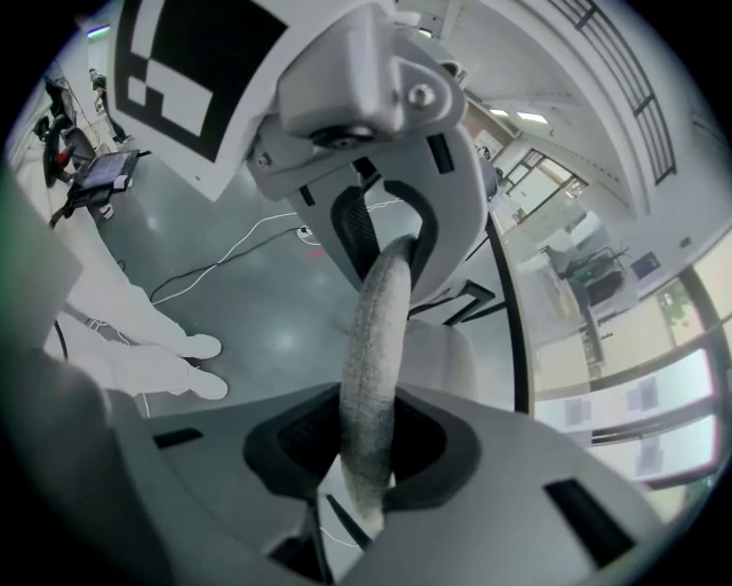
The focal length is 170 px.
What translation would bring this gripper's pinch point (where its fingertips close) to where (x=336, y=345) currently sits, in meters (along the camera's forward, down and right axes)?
(0.758, 0.200, -0.152)

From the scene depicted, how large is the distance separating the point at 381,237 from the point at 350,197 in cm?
137.0

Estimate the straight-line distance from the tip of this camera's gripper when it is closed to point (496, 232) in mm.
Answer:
509

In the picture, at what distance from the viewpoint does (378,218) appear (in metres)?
1.47

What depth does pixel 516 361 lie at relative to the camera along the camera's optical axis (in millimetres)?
240

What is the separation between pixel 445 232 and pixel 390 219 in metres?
1.62

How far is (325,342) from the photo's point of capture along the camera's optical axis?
2.785 ft

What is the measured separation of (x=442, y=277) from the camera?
100 mm

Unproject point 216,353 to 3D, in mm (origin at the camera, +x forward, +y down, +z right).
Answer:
(617, 259, -687)

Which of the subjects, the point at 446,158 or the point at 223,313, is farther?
the point at 223,313

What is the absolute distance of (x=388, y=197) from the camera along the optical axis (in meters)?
1.69

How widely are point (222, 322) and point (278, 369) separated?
1.192 ft

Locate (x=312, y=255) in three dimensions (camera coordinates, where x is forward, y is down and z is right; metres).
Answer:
(1.040, -0.253, -0.344)

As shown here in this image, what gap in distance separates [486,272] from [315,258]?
72.56 inches

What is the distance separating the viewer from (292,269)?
3.115 feet

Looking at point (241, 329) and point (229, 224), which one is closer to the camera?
point (241, 329)

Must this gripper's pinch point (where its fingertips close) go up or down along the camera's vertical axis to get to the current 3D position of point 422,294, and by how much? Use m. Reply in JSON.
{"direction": "up", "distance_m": 0.054}

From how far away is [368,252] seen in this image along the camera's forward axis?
11.4 centimetres

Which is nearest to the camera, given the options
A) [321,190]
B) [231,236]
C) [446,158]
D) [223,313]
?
[446,158]

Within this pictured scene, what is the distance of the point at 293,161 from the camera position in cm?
6.6

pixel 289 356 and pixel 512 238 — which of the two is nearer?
pixel 289 356

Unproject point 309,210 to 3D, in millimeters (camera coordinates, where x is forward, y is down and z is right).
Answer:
(95, -52, -35)

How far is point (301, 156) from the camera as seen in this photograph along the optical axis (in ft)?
0.20

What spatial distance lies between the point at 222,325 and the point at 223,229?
644mm

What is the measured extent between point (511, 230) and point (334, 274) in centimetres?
442.3

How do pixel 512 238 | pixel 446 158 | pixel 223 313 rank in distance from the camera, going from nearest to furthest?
pixel 446 158, pixel 223 313, pixel 512 238

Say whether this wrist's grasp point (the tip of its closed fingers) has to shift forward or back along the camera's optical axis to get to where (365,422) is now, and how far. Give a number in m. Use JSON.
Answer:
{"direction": "back", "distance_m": 0.048}
